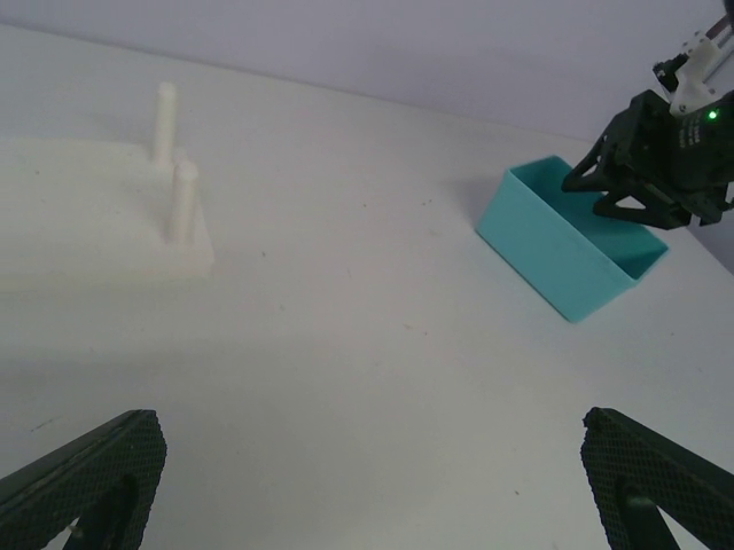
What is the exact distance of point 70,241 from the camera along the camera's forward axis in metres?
0.26

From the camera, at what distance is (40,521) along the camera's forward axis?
6.3 centimetres

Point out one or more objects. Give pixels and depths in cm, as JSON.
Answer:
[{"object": "worktop", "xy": [379, 322], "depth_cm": 32.1}]

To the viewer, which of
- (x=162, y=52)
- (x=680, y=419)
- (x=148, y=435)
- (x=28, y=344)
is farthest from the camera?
(x=162, y=52)

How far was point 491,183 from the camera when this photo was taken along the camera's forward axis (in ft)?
1.71

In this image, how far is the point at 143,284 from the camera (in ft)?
0.89

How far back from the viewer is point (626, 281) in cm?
35.6

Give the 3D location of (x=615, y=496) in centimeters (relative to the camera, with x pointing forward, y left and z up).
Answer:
(8.3, -4.7, -4.0)

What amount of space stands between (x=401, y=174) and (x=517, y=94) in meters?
0.29

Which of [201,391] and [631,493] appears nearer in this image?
[631,493]

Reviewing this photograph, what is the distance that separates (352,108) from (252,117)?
0.13m

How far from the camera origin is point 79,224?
267 millimetres

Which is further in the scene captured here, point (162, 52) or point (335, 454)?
point (162, 52)

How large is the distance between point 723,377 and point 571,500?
0.892ft

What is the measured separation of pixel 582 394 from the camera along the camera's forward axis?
34.9 centimetres

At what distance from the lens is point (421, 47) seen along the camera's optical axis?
52.6 cm

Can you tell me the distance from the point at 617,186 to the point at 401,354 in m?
0.22

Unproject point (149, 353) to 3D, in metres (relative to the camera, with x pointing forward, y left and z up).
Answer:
(0.246, 0.118, -0.040)
